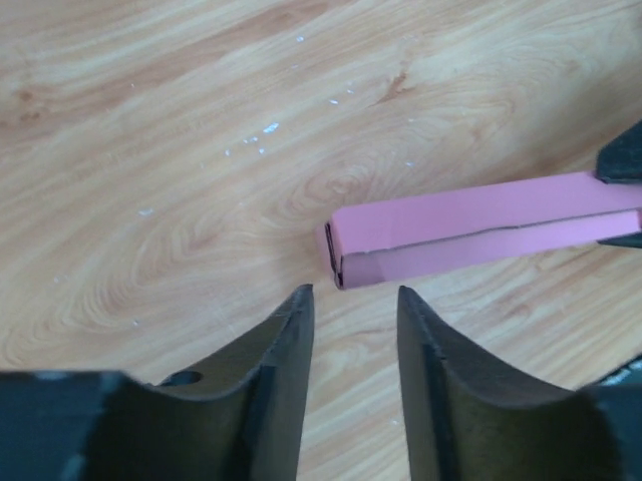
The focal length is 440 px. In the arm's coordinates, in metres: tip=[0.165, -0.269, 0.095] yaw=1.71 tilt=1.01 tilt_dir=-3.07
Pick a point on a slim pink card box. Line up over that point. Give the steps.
Slim pink card box: pixel (405, 237)
Going straight down, the gripper lands at: (353, 295)
Offset right in the image ~ 0.016 m
Offset up in the image ~ 0.019 m
Image right, in the arm's axes = (cos(yaw), sin(yaw)) = (cos(1.71), sin(1.71)) = (-0.139, 0.990)
Image up, in the arm's axes = (-sin(yaw), cos(yaw)) = (-0.990, -0.139)
Move = offset right * image right + offset up * image up = 0.016 * (-0.139, 0.990) + 0.019 * (-0.990, -0.139) = (-0.021, 0.013) m
New position = tip + move = (0.165, -0.269) + (-0.021, 0.013) = (0.144, -0.256) m
Distance to move = sqrt((-0.021)**2 + 0.013**2) = 0.025 m
Already lined up (within 0.02 m)? 0.025 >= 0.02, so no
